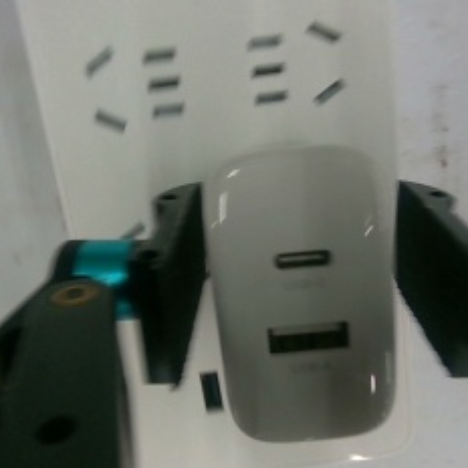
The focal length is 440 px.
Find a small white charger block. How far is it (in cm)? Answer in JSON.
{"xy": [301, 293], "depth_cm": 8.5}
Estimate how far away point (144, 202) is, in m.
0.111
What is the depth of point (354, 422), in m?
0.091
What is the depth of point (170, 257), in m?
0.076
